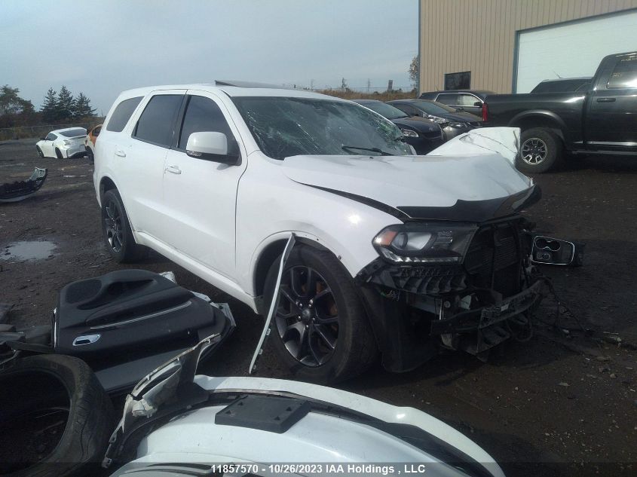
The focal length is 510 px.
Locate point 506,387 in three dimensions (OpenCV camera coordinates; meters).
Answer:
(1.11, 0.89, 3.05)

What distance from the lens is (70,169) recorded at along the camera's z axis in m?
16.8

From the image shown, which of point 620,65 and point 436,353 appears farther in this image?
point 620,65

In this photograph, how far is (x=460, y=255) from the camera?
2.62 meters

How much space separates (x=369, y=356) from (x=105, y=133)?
14.0 feet

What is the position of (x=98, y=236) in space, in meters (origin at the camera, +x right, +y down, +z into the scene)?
(-3.13, -0.02, 7.30)

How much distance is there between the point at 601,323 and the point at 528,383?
1.21 m

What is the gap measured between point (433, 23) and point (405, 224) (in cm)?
2490

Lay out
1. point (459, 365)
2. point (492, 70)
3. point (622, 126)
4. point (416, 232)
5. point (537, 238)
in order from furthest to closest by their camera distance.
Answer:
point (492, 70)
point (622, 126)
point (537, 238)
point (459, 365)
point (416, 232)

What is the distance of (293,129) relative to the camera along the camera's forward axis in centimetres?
384

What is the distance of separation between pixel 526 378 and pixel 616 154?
298 inches

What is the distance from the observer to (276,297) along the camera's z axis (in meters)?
2.95

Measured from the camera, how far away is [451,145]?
402 centimetres

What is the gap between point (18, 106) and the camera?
58969mm

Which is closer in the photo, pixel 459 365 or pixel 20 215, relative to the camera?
pixel 459 365

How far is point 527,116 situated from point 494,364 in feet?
26.1

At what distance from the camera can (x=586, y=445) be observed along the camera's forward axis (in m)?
2.54

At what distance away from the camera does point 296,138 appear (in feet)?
12.3

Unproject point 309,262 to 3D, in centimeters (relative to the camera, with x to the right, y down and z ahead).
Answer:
(-5, 14, 294)

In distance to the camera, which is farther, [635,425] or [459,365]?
[459,365]

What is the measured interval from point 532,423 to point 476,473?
4.19ft

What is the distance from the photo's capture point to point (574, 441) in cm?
257

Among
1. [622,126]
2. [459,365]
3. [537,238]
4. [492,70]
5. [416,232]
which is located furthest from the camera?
[492,70]
